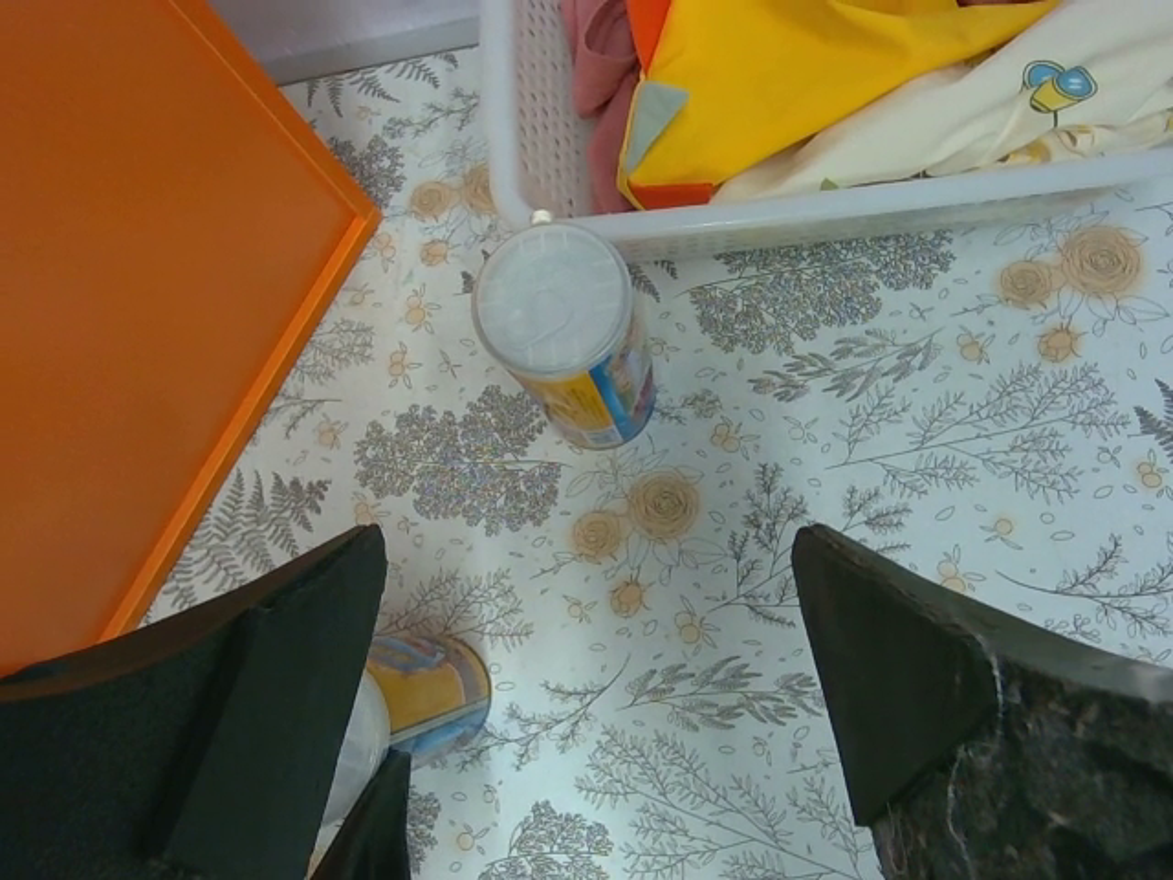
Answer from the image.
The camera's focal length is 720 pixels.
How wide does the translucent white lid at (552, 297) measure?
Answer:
Just about 6.4cm.
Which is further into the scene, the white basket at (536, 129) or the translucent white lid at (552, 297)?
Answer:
The white basket is further away.
